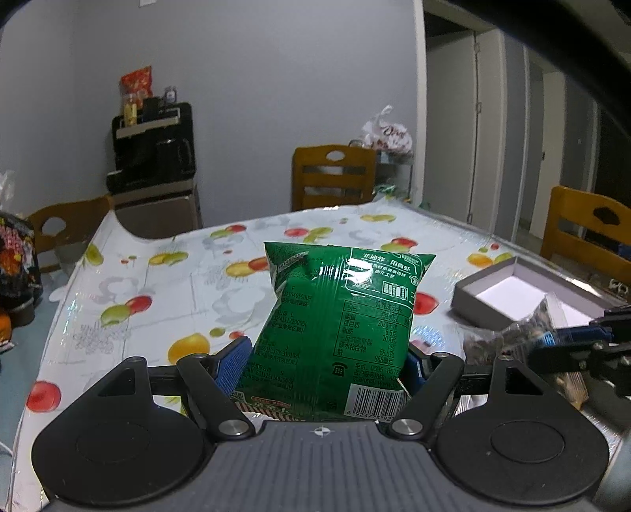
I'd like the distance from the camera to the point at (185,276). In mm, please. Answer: 472 mm.
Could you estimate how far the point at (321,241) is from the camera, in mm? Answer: 596 mm.
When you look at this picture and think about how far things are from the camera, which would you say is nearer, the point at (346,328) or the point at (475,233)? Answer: The point at (346,328).
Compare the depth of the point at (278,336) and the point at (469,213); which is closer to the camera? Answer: The point at (278,336).
